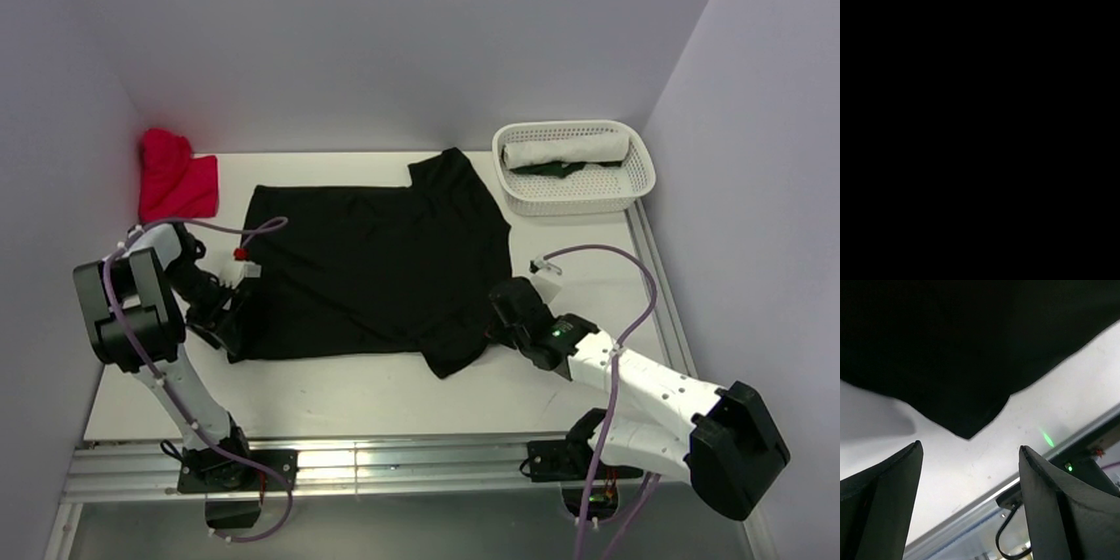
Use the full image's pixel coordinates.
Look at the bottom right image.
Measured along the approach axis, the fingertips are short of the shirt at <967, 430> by 1.7 cm.
